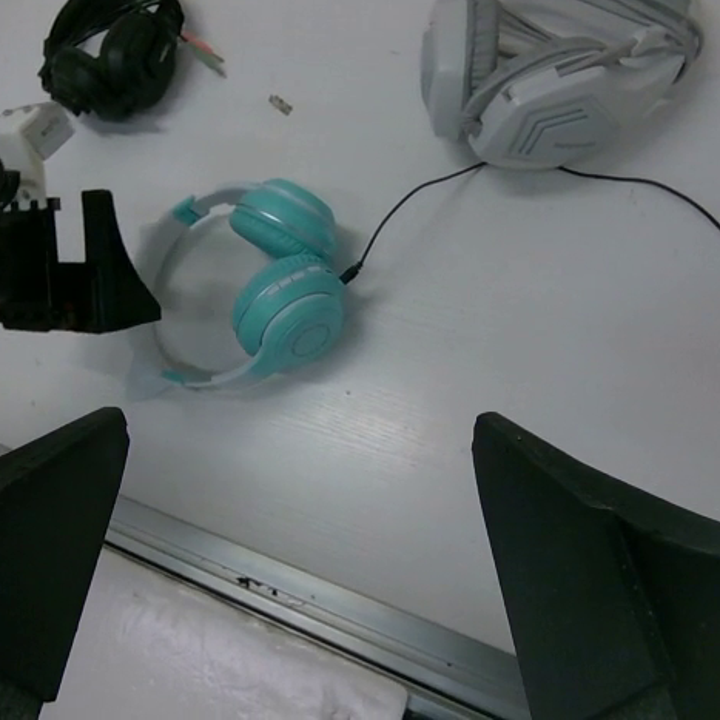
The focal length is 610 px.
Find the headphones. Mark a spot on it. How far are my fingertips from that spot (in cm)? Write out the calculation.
Where the fingertips would meet: at (296, 423), depth: about 14.9 cm
Headphones: at (545, 107), depth: about 39.4 cm
Ahead = object depth - fingertip depth = 39.4 - 14.9 = 24.5 cm
Right of the fingertips: about 15.3 cm
Down from the fingertips: about -17.5 cm
Distance = sqrt(ahead^2 + right^2 + down^2) = sqrt(24.5^2 + 15.3^2 + (-17.5)^2) = 33.8 cm
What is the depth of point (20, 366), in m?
0.581
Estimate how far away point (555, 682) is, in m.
0.097
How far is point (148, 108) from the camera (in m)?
0.622
